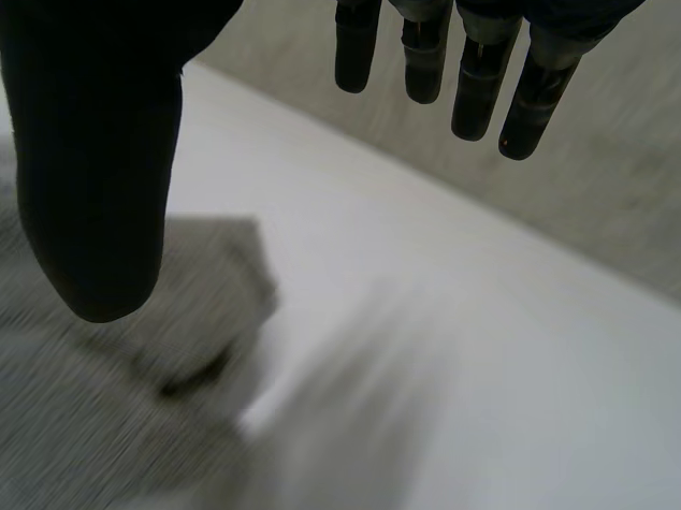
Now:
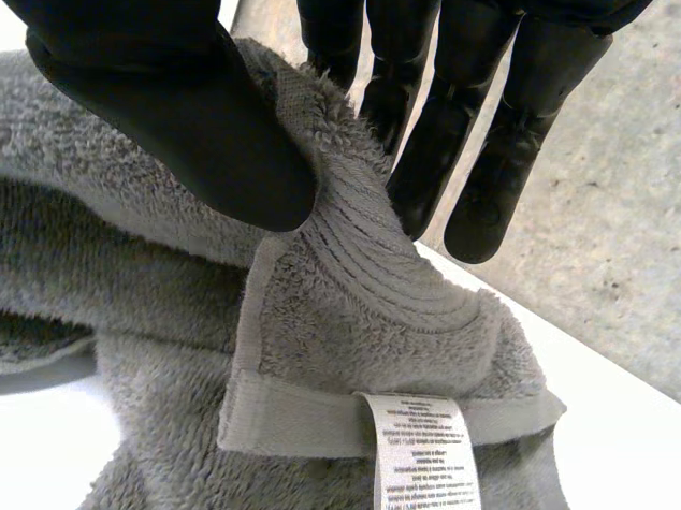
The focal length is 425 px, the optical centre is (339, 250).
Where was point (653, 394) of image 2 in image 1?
[519, 229]
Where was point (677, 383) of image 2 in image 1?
[534, 219]
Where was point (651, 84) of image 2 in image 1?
out of view
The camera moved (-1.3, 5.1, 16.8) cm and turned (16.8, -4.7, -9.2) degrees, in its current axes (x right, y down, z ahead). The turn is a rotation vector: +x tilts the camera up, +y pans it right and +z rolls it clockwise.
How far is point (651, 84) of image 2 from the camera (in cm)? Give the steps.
In image 1: out of view, so can't triangulate
Depth ≈ 44.6 cm
